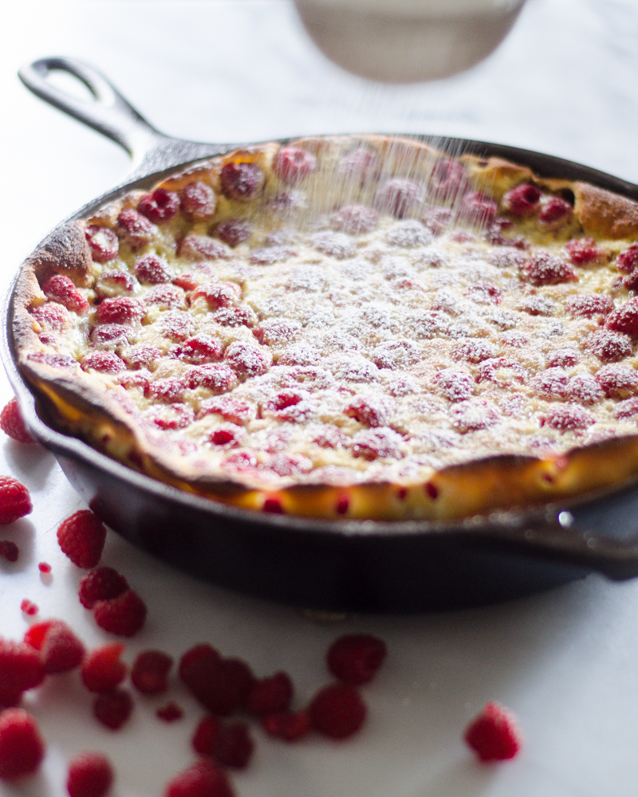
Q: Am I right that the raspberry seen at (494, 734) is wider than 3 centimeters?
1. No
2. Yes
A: 1. No
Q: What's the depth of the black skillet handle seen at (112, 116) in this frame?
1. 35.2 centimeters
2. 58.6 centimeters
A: 2. 58.6 centimeters
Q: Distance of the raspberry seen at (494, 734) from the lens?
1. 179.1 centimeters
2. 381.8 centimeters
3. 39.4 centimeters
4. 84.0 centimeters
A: 3. 39.4 centimeters
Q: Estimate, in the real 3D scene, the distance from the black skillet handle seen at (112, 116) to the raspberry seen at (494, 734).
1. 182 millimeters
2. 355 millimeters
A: 2. 355 millimeters
